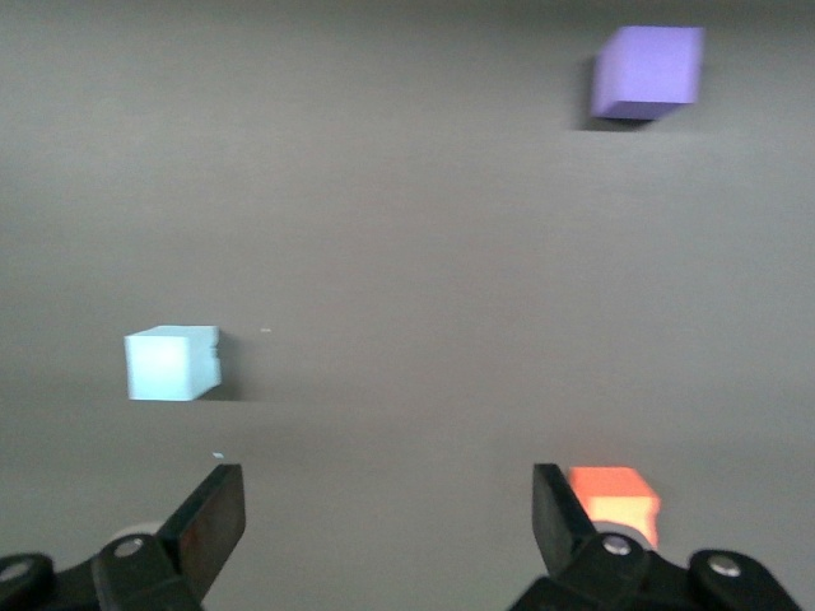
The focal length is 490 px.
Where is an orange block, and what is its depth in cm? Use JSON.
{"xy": [618, 500], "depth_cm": 46.3}
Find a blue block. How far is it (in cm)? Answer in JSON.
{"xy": [172, 363], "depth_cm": 45.7}
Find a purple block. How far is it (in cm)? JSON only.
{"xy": [648, 71], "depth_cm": 40.7}
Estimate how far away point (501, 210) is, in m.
0.483
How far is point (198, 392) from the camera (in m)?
0.477
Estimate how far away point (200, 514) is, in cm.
12.1
